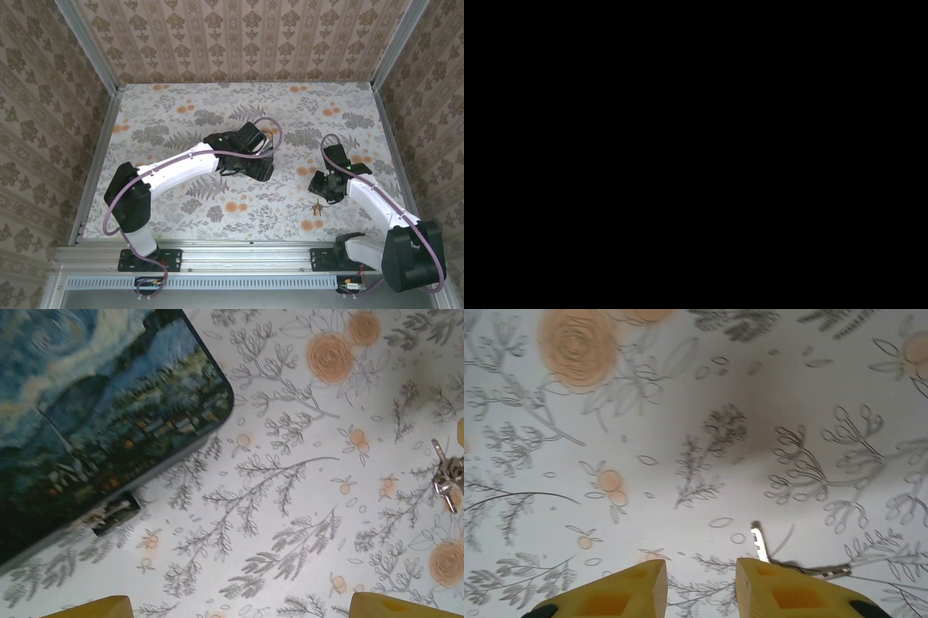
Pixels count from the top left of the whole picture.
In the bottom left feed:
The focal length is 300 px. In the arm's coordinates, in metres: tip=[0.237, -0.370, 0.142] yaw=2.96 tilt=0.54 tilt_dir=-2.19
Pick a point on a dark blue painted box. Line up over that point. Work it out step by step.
Dark blue painted box: pixel (86, 425)
Spot straight below the gripper: (197, 552)
Offset right in the image ≈ -0.054 m
Offset up in the image ≈ 0.066 m
Image right, in the arm's axes = (cos(yaw), sin(yaw)) = (cos(2.96), sin(2.96)) = (-0.984, 0.181)
Image up, in the arm's axes = (-sin(yaw), cos(yaw)) = (-0.181, -0.984)
Move = offset right × image right + offset up × image up = -0.054 × (-0.984, 0.181) + 0.066 × (-0.181, -0.984) = (0.041, -0.075) m
New position = tip + move = (0.237, -0.370) + (0.041, -0.075) = (0.278, -0.445) m
Length of the move = √(0.041² + (-0.075)²) = 0.085 m
Lined up before the move (within 0.02 m)? 0.085 ≥ 0.02, so no
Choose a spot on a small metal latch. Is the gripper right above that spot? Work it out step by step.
Small metal latch: pixel (114, 515)
Spot straight below the gripper: (197, 552)
Offset right in the image ≈ -0.051 m
Offset up in the image ≈ 0.028 m
Image right, in the arm's axes = (cos(yaw), sin(yaw)) = (cos(2.96), sin(2.96)) = (-0.984, 0.181)
Image up, in the arm's axes = (-sin(yaw), cos(yaw)) = (-0.181, -0.984)
Move = offset right × image right + offset up × image up = -0.051 × (-0.984, 0.181) + 0.028 × (-0.181, -0.984) = (0.045, -0.037) m
New position = tip + move = (0.237, -0.370) + (0.045, -0.037) = (0.282, -0.407) m
Length of the move = √(0.045² + (-0.037)²) = 0.058 m
Lined up (within 0.02 m)? 0.058 ≥ 0.02, so no
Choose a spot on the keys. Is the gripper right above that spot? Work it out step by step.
Keys: pixel (450, 476)
Spot straight below the gripper: (197, 552)
Offset right in the image ≈ 0.220 m
Offset up in the image ≈ 0.055 m
Image right, in the arm's axes = (cos(yaw), sin(yaw)) = (cos(2.96), sin(2.96)) = (-0.984, 0.181)
Image up, in the arm's axes = (-sin(yaw), cos(yaw)) = (-0.181, -0.984)
Move = offset right × image right + offset up × image up = 0.220 × (-0.984, 0.181) + 0.055 × (-0.181, -0.984) = (-0.226, -0.014) m
New position = tip + move = (0.237, -0.370) + (-0.226, -0.014) = (0.011, -0.384) m
Length of the move = √((-0.226)² + (-0.014)²) = 0.226 m
Lined up (within 0.02 m)? 0.226 ≥ 0.02, so no
